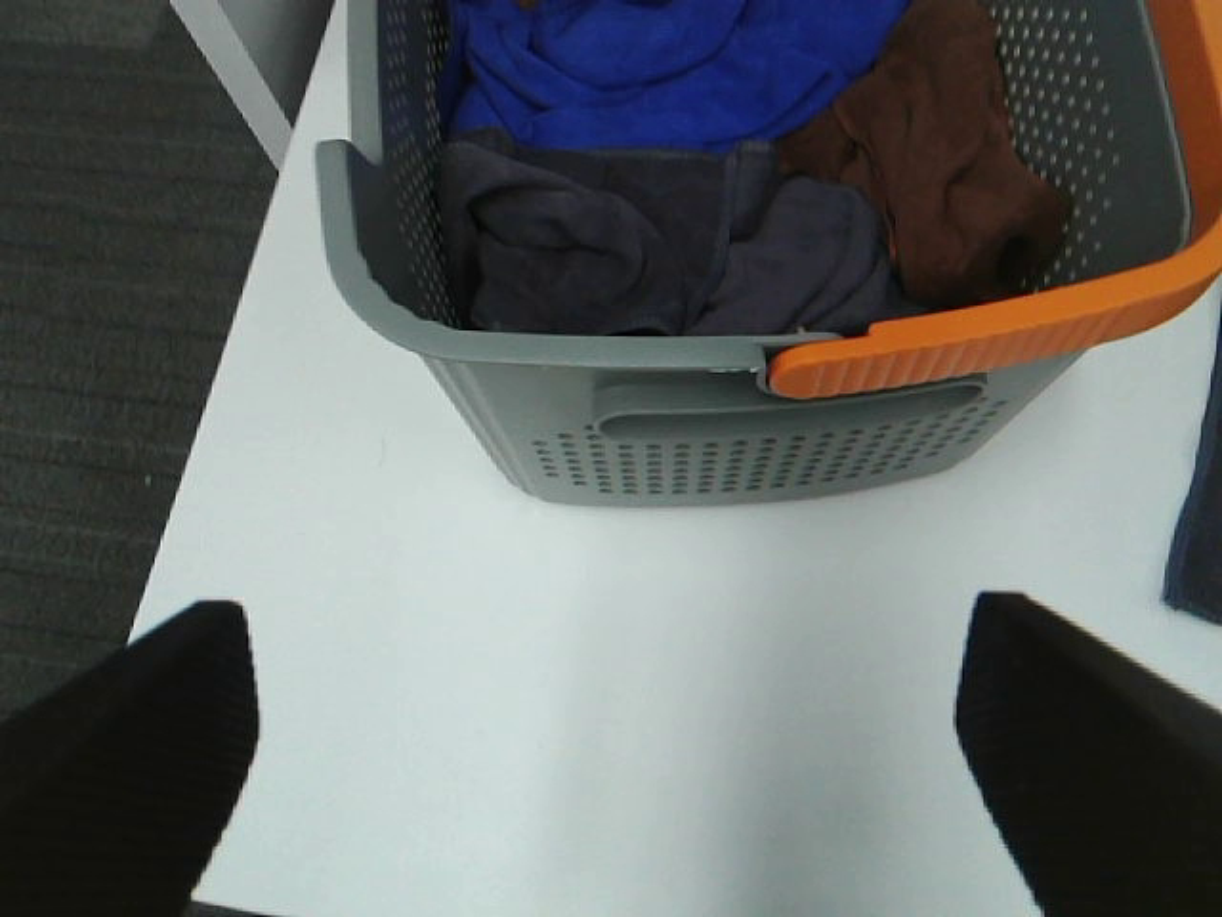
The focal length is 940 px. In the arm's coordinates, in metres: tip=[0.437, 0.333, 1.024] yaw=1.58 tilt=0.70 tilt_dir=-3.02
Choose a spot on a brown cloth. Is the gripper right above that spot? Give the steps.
Brown cloth: at (948, 161)
Spot straight below the gripper: (651, 719)
Offset right in the picture ≈ 0.127 m
Offset up in the picture ≈ 0.224 m
Picture right, in the arm's axes = (cos(yaw), sin(yaw)) = (cos(1.58), sin(1.58)) = (-0.009, 1.000)
Picture up, in the arm's axes = (-sin(yaw), cos(yaw)) = (-1.000, -0.009)
Move = offset right × picture right + offset up × picture up = 0.127 × (-0.009, 1.000) + 0.224 × (-1.000, -0.009) = (-0.225, 0.125) m
New position = tip + move = (0.437, 0.333) + (-0.225, 0.125) = (0.212, 0.458) m
Distance to move = √((-0.225)² + 0.125²) = 0.257 m
Lined up (within 0.02 m)? 0.257 ≥ 0.02, so no
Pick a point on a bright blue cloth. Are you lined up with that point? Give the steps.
Bright blue cloth: at (650, 65)
Spot straight below the gripper: (651, 719)
Offset right in the picture ≈ 0.001 m
Offset up in the picture ≈ 0.305 m
Picture right, in the arm's axes = (cos(yaw), sin(yaw)) = (cos(1.58), sin(1.58)) = (-0.009, 1.000)
Picture up, in the arm's axes = (-sin(yaw), cos(yaw)) = (-1.000, -0.009)
Move = offset right × picture right + offset up × picture up = 0.001 × (-0.009, 1.000) + 0.305 × (-1.000, -0.009) = (-0.305, -0.002) m
New position = tip + move = (0.437, 0.333) + (-0.305, -0.002) = (0.132, 0.331) m
Distance to move = √((-0.305)² + (-0.002)²) = 0.305 m
Lined up (within 0.02 m)? 0.305 ≥ 0.02, so no
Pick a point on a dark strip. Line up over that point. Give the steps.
Dark strip: at (1200, 503)
Spot straight below the gripper: (651, 719)
Offset right in the picture ≈ 0.238 m
Offset up in the picture ≈ 0.093 m
Picture right, in the arm's axes = (cos(yaw), sin(yaw)) = (cos(1.58), sin(1.58)) = (-0.009, 1.000)
Picture up, in the arm's axes = (-sin(yaw), cos(yaw)) = (-1.000, -0.009)
Move = offset right × picture right + offset up × picture up = 0.238 × (-0.009, 1.000) + 0.093 × (-1.000, -0.009) = (-0.095, 0.237) m
New position = tip + move = (0.437, 0.333) + (-0.095, 0.237) = (0.342, 0.570) m
Distance to move = √((-0.095)² + 0.237²) = 0.255 m
Lined up before the move (within 0.02 m)? 0.255 ≥ 0.02, so no
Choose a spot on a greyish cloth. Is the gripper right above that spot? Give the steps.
Greyish cloth: at (631, 237)
Spot straight below the gripper: (651, 719)
Offset right in the picture ≈ -0.006 m
Offset up in the picture ≈ 0.193 m
Picture right, in the arm's axes = (cos(yaw), sin(yaw)) = (cos(1.58), sin(1.58)) = (-0.009, 1.000)
Picture up, in the arm's axes = (-sin(yaw), cos(yaw)) = (-1.000, -0.009)
Move = offset right × picture right + offset up × picture up = -0.006 × (-0.009, 1.000) + 0.193 × (-1.000, -0.009) = (-0.193, -0.008) m
New position = tip + move = (0.437, 0.333) + (-0.193, -0.008) = (0.244, 0.325) m
Distance to move = √((-0.193)² + (-0.008)²) = 0.193 m
Lined up (within 0.02 m)? 0.193 ≥ 0.02, so no
